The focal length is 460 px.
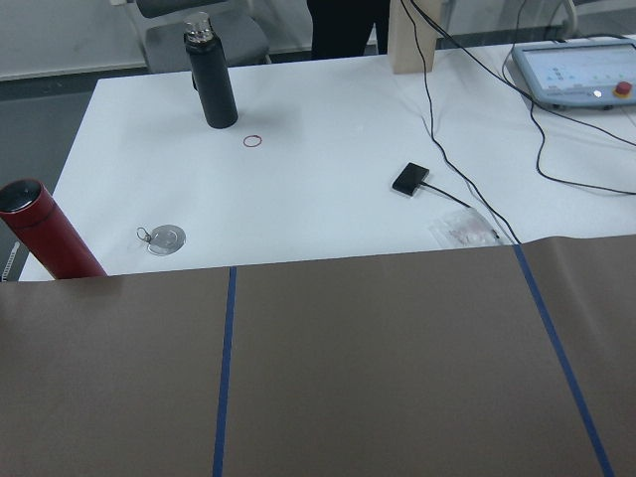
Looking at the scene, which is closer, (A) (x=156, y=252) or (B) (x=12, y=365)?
(B) (x=12, y=365)

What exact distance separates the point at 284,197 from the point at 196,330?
351 millimetres

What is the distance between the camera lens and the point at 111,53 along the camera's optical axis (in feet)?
7.425

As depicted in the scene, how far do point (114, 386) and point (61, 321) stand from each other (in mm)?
130

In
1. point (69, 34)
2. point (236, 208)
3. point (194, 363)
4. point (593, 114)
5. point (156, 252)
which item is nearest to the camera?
point (194, 363)

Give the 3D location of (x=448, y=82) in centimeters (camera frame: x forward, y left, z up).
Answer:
(106.0, -30.0, 36.2)

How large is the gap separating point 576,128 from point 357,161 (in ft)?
1.507

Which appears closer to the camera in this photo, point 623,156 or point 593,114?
point 623,156

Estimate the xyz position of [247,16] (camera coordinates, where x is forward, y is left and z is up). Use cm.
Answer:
(195.6, 29.8, 95.1)

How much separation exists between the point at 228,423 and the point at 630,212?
75.3 cm

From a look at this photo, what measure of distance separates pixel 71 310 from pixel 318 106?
65.9 centimetres

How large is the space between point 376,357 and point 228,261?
33.1cm

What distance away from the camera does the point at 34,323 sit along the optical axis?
0.604m

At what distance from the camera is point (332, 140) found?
956 mm

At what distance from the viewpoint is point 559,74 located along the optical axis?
1016mm

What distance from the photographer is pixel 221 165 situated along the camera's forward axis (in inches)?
36.43

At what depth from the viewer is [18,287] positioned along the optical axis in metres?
0.640

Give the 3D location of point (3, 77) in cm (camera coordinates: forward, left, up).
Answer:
(230.0, 158.0, 82.1)

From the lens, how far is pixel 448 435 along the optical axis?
495 millimetres

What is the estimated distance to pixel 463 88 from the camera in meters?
1.044

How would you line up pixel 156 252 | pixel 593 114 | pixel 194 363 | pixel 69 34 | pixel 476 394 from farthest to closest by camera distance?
pixel 69 34 → pixel 593 114 → pixel 156 252 → pixel 194 363 → pixel 476 394

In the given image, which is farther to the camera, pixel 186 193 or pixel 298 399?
pixel 186 193

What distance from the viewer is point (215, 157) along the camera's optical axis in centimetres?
94.1
